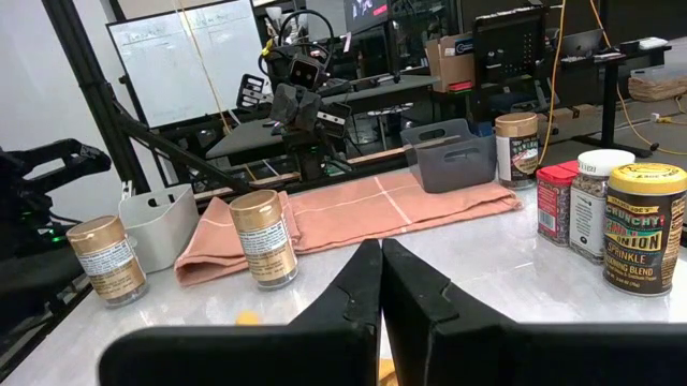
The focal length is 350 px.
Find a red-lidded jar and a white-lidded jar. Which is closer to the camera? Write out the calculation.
Red-lidded jar: pixel (556, 176), depth ≈ 37.6 cm
White-lidded jar: pixel (597, 161), depth ≈ 33.1 cm
Depths: 33.1 < 37.6
Closer: white-lidded jar
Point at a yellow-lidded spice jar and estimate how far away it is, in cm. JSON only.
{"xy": [647, 186], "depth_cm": 26.9}
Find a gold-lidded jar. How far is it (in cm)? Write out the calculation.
Pixel: (256, 207)
Edges: (250, 193), (281, 286)
Apparent span = √((281 − 250)² + (286 − 193)²) = 98 px
Real span ≈ 11.9 cm
Distance = focal length × real span ÷ apparent span = 350 × 11.9 ÷ 98 = 42.5 cm
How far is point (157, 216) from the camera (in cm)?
68.6
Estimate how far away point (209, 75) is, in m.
3.295
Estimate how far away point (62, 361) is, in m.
0.376
